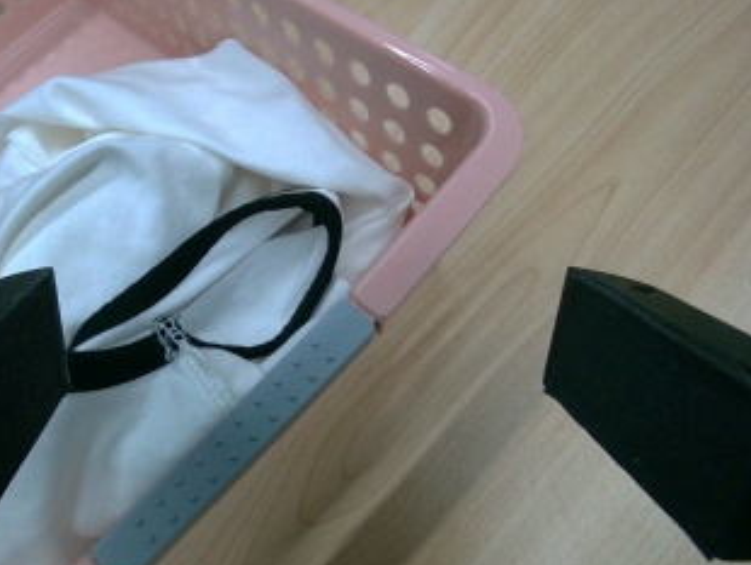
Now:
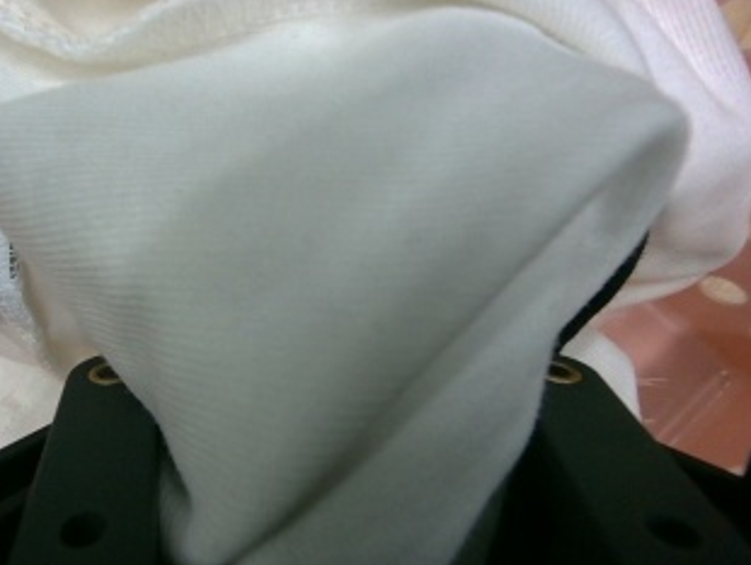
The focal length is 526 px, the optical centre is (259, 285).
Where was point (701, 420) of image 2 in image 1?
[421, 285]
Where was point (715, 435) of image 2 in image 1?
[430, 292]
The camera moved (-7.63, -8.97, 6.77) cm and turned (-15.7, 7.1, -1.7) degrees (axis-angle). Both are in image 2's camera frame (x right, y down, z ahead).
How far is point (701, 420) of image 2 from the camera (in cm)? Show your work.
Match in image 1: (421, 285)
Lens distortion: small
With the camera's turn undone = (421, 285) rotated by (15.7, -7.1, 1.7) degrees = (358, 143)
Parallax in x = 358 - 701 = -343 px
Pixels from centre = 358 - 259 = 99 px
Depth = (focal length × move right - pixels from centre × move ahead) / parallax = (526 × (-7.63) - 99 × 6.77) / (-343) = (-4013.38 - 670.23) / (-343) = -4683.61 / (-343) = 13.7 cm
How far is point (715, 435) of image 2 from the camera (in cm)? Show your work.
Match in image 1: (430, 292)
Lens distortion: small
With the camera's turn undone = (430, 292) rotated by (15.7, -7.1, 1.7) degrees = (366, 151)
Parallax in x = 366 - 715 = -349 px
Pixels from centre = 366 - 259 = 107 px
Depth = (focal length × move right - pixels from centre × move ahead) / parallax = (526 × (-7.63) - 107 × 6.77) / (-349) = (-4013.38 - 724.39) / (-349) = -4737.77 / (-349) = 13.6 cm
